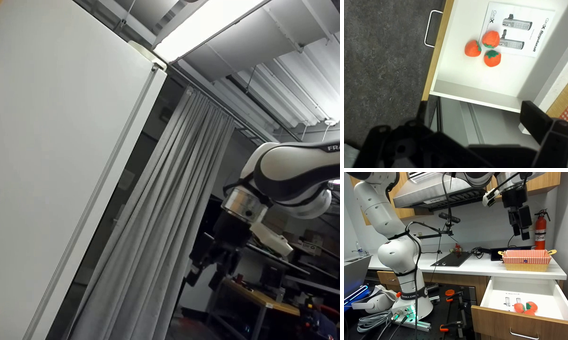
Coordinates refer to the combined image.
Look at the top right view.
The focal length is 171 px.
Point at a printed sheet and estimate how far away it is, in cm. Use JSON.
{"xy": [535, 30], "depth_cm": 55.5}
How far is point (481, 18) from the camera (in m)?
0.537
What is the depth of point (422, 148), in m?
0.098
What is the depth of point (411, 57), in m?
1.367
